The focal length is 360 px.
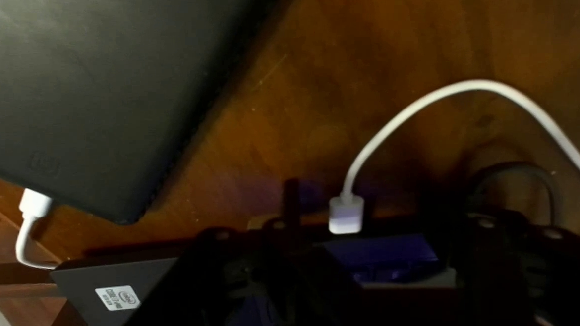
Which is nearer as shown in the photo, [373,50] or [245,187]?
[373,50]

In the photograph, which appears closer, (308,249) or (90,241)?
(308,249)

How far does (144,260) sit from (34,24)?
10.4 cm

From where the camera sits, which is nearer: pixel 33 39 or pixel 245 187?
pixel 33 39

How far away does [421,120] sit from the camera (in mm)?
143

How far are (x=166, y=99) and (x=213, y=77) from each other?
0.018m

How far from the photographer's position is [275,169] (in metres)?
0.154

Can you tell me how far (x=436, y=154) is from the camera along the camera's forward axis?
15.3 cm

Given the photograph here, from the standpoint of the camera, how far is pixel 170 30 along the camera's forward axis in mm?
111

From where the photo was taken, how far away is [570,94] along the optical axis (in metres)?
0.139

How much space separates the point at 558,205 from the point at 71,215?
0.726 feet

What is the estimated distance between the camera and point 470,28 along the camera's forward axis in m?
0.124

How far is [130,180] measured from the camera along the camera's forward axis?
141 mm

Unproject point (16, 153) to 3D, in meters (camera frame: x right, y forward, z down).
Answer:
(-0.099, 0.133, -0.003)

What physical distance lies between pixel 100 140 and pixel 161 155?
0.069 ft

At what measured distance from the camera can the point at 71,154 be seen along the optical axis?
0.134 metres

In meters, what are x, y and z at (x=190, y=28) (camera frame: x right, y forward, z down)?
(-0.030, 0.110, -0.041)

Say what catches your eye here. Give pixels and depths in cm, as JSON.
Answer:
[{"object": "black laptop", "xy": [122, 268], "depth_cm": 16.9}, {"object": "black slab", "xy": [83, 91], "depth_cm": 12.1}, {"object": "white plug", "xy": [347, 215], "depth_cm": 15.6}]
